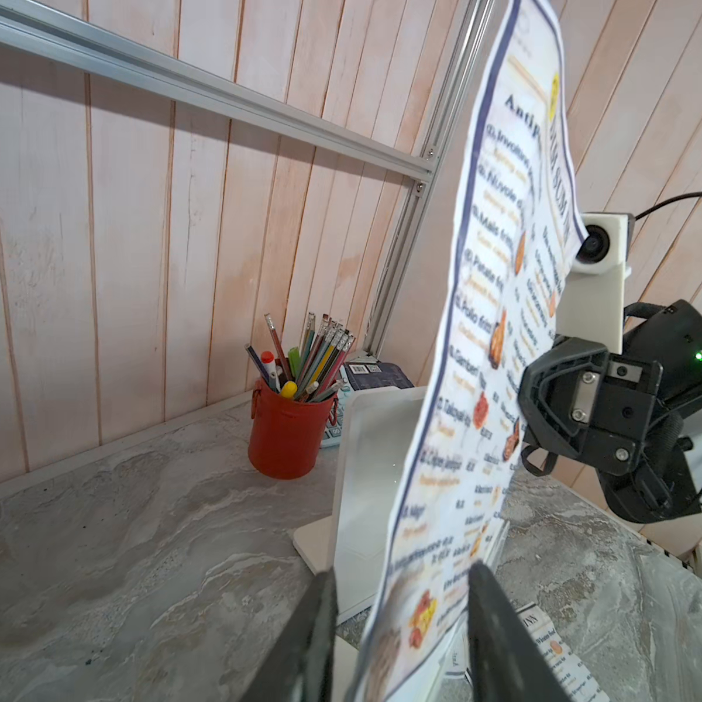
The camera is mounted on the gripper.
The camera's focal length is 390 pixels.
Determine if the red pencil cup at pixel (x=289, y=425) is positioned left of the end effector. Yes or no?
yes
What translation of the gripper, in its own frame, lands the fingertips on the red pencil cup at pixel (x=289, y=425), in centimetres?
13.3 left, 18.7 down, 31.9 forward
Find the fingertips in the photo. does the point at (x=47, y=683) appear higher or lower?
lower
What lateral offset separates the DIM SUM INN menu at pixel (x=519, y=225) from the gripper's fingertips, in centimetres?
3.5 right
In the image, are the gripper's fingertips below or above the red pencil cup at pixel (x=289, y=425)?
below
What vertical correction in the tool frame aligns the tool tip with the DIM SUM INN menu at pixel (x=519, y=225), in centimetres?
6.8 up
